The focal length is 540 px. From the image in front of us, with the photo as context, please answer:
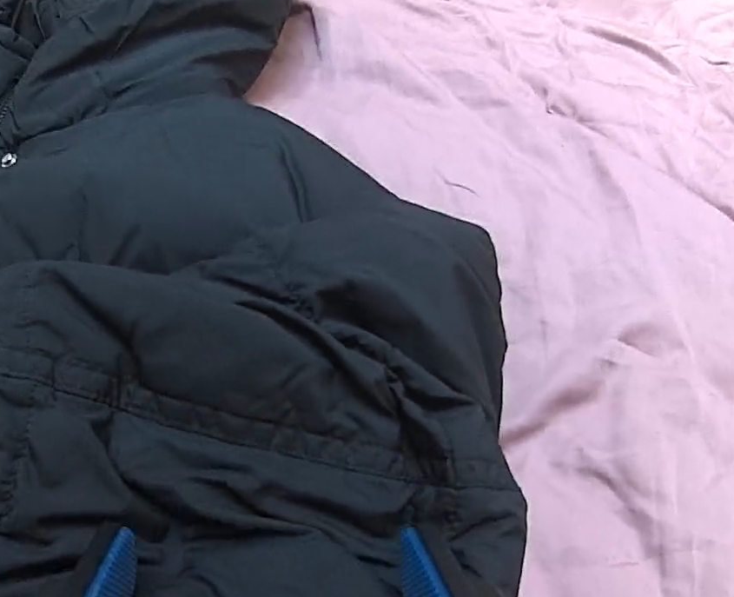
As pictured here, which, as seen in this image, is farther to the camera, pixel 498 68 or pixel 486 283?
pixel 498 68

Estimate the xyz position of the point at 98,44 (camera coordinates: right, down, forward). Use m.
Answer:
(-0.142, -0.152, 0.254)

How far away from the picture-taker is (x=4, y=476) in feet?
0.335

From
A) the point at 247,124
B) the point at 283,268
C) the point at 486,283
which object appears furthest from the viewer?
the point at 247,124

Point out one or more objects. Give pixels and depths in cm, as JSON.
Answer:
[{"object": "wrinkled pink bedsheet", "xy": [665, 239], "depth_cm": 26.7}, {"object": "dark navy quilted puffer jacket", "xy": [101, 326], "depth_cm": 12.8}]

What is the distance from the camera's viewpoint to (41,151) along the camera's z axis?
0.229m

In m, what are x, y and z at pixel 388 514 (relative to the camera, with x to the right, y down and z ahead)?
(0.006, 0.053, 0.126)

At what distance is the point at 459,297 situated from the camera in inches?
6.64

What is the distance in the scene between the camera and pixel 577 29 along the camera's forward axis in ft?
1.533

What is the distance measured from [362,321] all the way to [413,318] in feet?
0.047

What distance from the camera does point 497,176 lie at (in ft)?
0.938

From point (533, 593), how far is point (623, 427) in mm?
79

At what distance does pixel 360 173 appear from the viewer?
239 mm

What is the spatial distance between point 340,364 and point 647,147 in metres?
0.317

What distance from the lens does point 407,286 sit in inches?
6.21

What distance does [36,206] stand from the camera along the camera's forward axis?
19.7cm

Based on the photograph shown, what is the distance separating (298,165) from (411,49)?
0.712 feet

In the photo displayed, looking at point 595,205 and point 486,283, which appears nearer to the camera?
point 486,283
